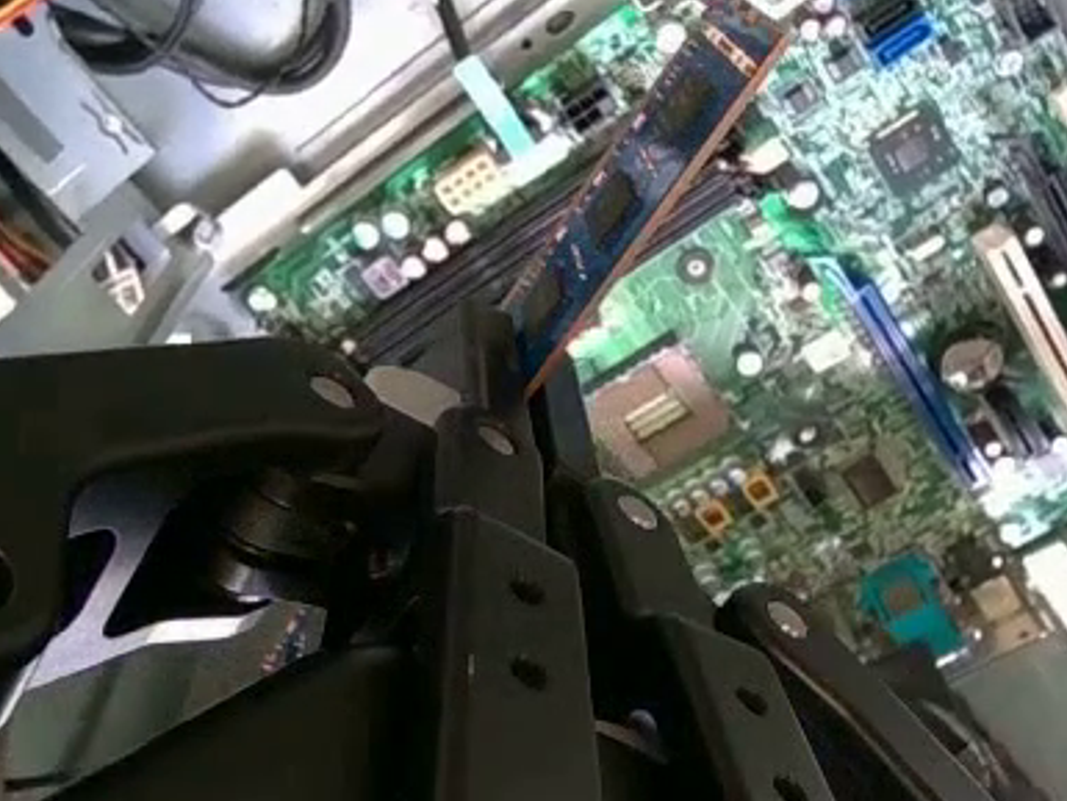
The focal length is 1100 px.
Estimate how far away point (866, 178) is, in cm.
33.2
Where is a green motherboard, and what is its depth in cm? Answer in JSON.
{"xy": [874, 300], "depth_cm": 34.7}
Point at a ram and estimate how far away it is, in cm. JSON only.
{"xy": [644, 198], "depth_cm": 13.7}
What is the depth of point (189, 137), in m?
0.344
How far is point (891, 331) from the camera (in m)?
0.351
